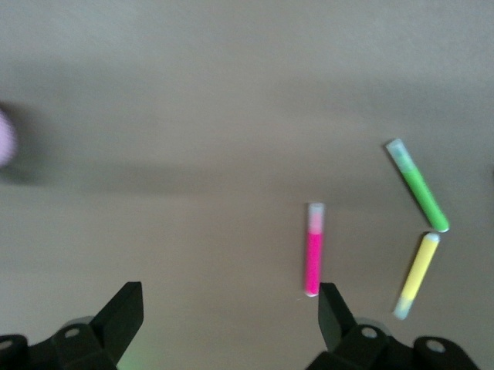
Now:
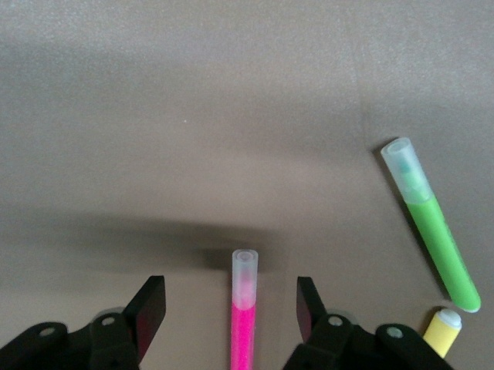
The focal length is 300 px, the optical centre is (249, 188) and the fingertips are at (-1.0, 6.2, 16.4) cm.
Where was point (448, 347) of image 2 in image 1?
[433, 252]
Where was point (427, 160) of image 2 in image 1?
[411, 149]
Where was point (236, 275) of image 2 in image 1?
[312, 215]
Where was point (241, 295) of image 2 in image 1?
[314, 226]
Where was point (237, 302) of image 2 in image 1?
[311, 230]
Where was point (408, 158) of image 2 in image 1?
[401, 149]
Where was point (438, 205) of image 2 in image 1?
[418, 172]
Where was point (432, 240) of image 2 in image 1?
[417, 191]
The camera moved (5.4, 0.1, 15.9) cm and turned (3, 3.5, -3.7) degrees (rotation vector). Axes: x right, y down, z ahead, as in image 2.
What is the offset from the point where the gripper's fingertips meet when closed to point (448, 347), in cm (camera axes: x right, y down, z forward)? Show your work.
Match in image 1: (433, 252)
Lens distortion: small
With the camera's turn undone = (433, 252) rotated by (-3, -3.5, 3.7) degrees = (406, 277)
Parallax in y = 277 - 347 = -70 px
Pixels from centre = 277 - 188 = 89 px
Depth = (focal length × move down - pixels from centre × move ahead) / parallax = (300 × 0.1 - 89 × 15.9) / (-70) = (30 - 1415.1) / (-70) = -1385.1 / (-70) = 19.8 cm
Right of the camera ≈ 13.3 cm
Down from the camera ≈ 10.6 cm
Offset = (right, down, depth) - fingertips = (13.3, 10.6, 19.8) - (-1.0, 6.2, 16.4) = (14.3, 4.4, 3.4) cm
Between the fingers? no
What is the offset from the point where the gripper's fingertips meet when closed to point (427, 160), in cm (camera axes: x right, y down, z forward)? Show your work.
Match in image 1: (411, 149)
Lens distortion: small
With the camera's turn undone = (411, 149) rotated by (-3, -3.5, 3.7) degrees = (389, 175)
Parallax in x = 389 - 427 = -38 px
Pixels from centre = 389 - 249 = 140 px
Depth = (focal length × move right - pixels from centre × move ahead) / parallax = (300 × 5.4 - 140 × 15.9) / (-38) = (1620 - 2226) / (-38) = -606 / (-38) = 15.9 cm
Right of the camera = (x - centre x) × depth / focal length = (427 - 249) × 15.9 / 300 = 9.4 cm
Down from the camera = (y - centre y) × depth / focal length = (160 - 188) × 15.9 / 300 = -1.5 cm
Offset = (right, down, depth) - fingertips = (9.4, -1.5, 15.9) - (-1.0, 6.2, 16.4) = (10.4, -7.7, -0.5) cm
Between the fingers? no
